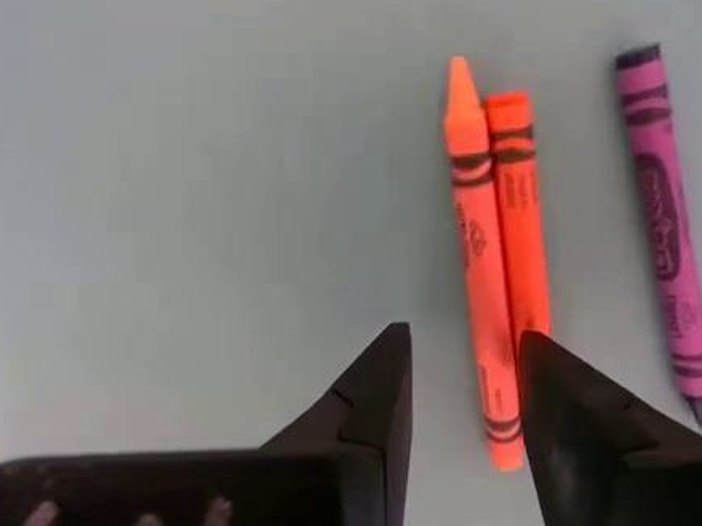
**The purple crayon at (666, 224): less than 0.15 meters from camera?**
yes

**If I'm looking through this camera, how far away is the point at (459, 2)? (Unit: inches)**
The camera is 3.8 inches from the point at (459, 2).

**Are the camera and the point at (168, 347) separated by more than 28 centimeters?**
no

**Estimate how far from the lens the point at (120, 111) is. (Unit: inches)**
It's about 4.2 inches away.

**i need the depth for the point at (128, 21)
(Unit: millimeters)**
102 millimeters.

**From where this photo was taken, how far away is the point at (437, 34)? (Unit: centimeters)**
9.9 centimeters from the camera.

